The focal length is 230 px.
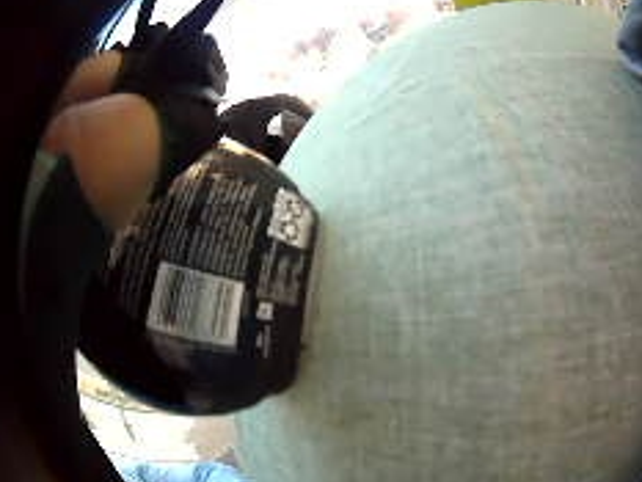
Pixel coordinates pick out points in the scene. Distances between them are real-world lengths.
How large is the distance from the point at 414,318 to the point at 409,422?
4.2 centimetres

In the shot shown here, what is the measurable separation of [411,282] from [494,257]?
0.03m

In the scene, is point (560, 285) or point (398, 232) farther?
point (398, 232)

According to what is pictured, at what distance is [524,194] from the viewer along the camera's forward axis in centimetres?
5.5

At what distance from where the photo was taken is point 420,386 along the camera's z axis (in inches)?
2.50

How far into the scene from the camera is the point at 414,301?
0.08 metres

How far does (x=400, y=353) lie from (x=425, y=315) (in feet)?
0.06

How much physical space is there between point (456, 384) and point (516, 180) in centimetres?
7.7

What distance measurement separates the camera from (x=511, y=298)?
51mm

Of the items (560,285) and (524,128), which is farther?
(524,128)

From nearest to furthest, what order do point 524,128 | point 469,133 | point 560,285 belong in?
point 560,285, point 524,128, point 469,133

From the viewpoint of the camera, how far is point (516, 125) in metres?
0.06

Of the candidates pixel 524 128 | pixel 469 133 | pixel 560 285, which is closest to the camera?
pixel 560 285

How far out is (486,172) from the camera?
2.76 inches

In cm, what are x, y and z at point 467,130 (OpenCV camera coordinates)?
(6.5, -5.4, 8.3)

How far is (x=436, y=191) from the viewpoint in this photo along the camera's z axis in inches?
3.40

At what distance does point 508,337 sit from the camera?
0.05 m

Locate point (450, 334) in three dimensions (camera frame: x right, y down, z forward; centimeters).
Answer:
(4.2, 3.2, 6.3)

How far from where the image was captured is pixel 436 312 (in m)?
0.07

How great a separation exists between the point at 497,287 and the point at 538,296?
15mm

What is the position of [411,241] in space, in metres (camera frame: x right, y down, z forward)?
(0.037, 0.000, 0.088)

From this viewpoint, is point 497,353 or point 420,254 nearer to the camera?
point 497,353

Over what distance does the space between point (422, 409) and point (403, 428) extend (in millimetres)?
12
